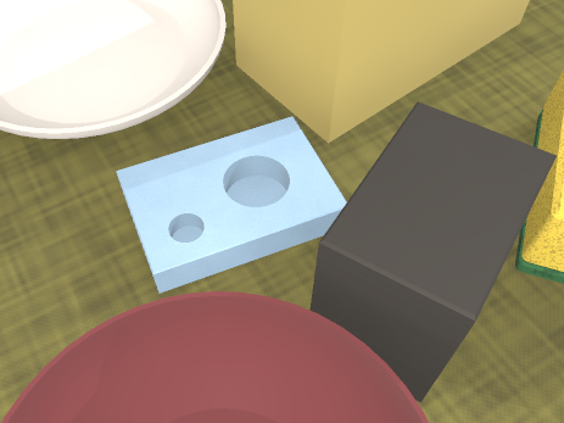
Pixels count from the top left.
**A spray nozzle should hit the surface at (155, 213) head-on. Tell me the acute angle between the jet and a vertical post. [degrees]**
roughly 0 degrees

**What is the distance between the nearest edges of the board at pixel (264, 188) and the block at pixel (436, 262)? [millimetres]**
roughly 11 millimeters

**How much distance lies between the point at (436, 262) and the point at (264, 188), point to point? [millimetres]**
roughly 106 millimeters

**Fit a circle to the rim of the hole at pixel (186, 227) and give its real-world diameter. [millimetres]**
roughly 14 millimeters

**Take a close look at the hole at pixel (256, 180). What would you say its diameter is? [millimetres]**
roughly 27 millimeters

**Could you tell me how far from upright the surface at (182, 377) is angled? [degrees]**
roughly 40 degrees

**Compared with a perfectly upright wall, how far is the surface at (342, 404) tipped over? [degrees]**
roughly 33 degrees

